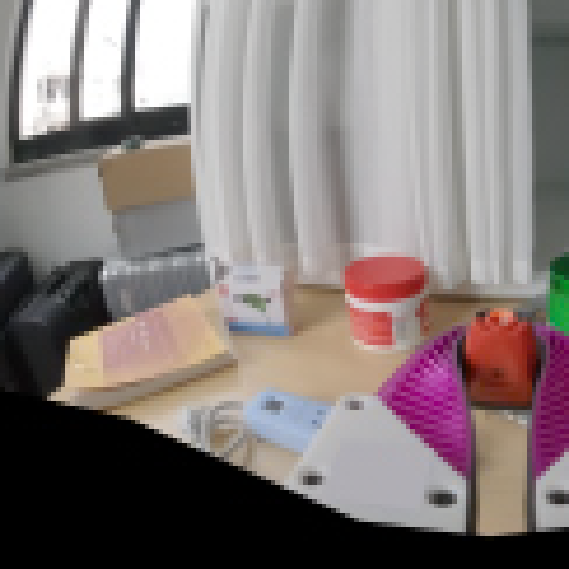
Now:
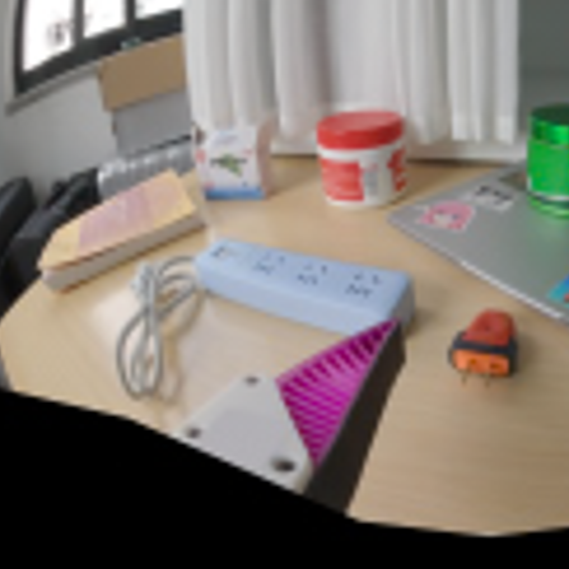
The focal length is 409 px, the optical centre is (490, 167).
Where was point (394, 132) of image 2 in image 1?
[420, 284]
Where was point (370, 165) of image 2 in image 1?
[400, 316]
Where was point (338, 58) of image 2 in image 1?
[354, 198]
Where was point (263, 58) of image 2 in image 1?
[278, 193]
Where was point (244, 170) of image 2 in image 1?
[268, 308]
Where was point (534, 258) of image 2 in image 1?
hidden
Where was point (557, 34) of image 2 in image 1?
[550, 146]
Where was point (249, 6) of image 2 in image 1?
[262, 141]
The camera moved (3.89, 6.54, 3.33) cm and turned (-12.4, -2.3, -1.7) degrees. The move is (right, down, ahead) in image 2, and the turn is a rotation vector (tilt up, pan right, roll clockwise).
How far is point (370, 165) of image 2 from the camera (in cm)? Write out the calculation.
In image 1: (400, 316)
Lens distortion: too large to triangulate
Depth by eye ~ 40.5 cm
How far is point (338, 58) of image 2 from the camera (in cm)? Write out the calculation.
In image 1: (354, 198)
Lens distortion: too large to triangulate
Depth by eye ~ 49.5 cm
